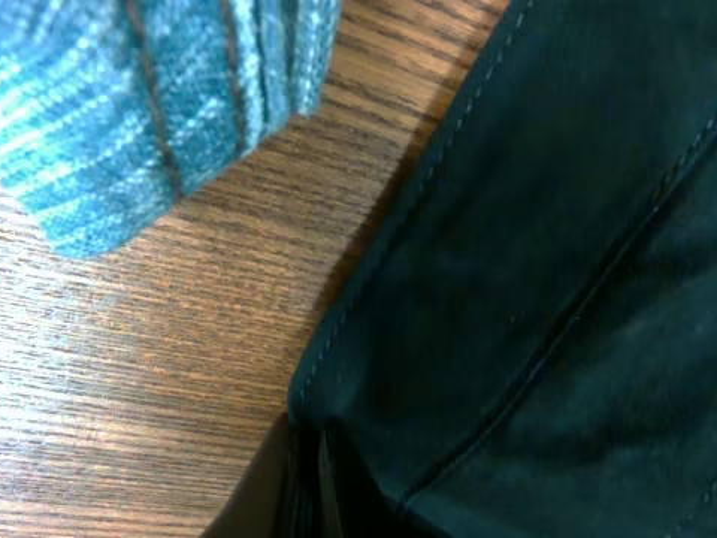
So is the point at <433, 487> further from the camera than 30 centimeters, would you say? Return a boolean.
False
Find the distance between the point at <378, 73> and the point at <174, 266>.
4.6 centimeters.
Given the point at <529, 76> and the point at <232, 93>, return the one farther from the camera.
The point at <529, 76>.
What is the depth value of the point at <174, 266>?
8.0 centimeters.
